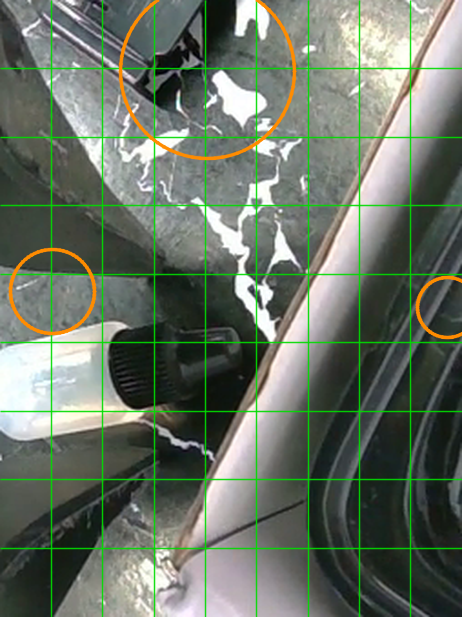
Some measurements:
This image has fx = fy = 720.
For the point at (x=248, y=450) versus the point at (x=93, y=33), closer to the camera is the point at (x=248, y=450).
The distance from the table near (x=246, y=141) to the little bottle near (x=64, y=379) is 6.2 centimetres.
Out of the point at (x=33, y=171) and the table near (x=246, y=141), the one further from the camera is the table near (x=246, y=141).
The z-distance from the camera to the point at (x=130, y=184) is 16.2 centimetres.
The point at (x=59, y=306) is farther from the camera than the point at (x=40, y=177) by 7.9 centimetres.
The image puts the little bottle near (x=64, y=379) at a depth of 14.2 centimetres.
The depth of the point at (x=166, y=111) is 16.1 centimetres.
